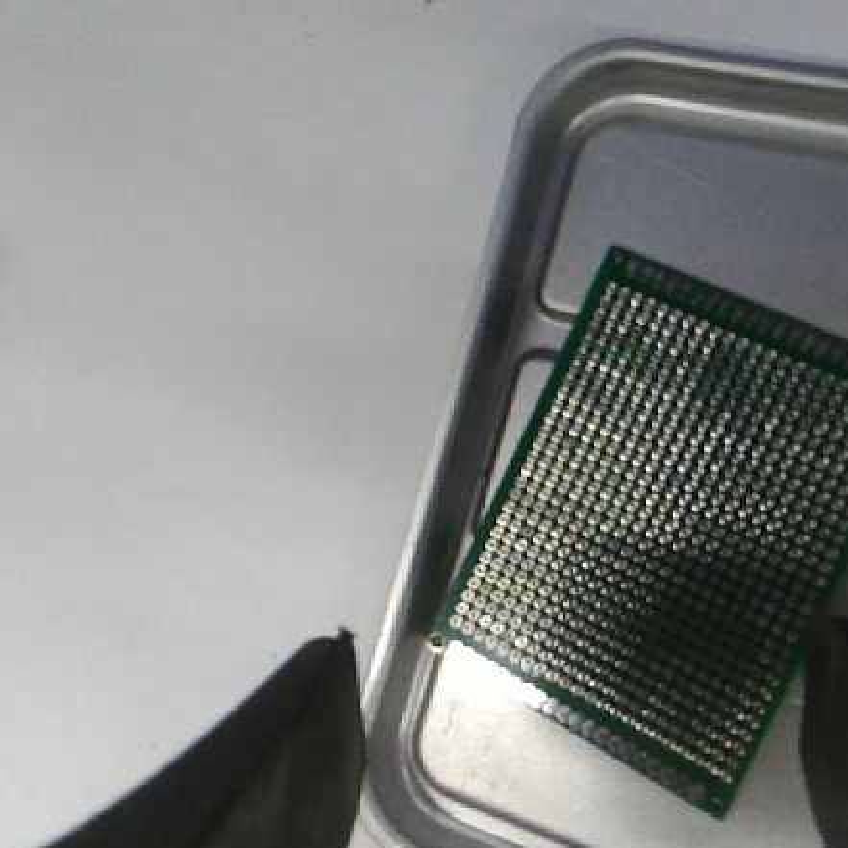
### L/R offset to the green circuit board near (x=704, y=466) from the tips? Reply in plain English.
The TCP must translate sideways to align with the green circuit board near (x=704, y=466), by 2.1cm right.

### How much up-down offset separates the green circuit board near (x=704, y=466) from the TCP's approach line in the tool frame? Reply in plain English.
Aligning the fingers with the green circuit board near (x=704, y=466), as seen in the wrist camera, takes a vertical move of 1.0cm up.

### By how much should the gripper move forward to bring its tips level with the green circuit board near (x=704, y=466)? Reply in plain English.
The axial distance from the jaws to the green circuit board near (x=704, y=466) is 5.1cm.

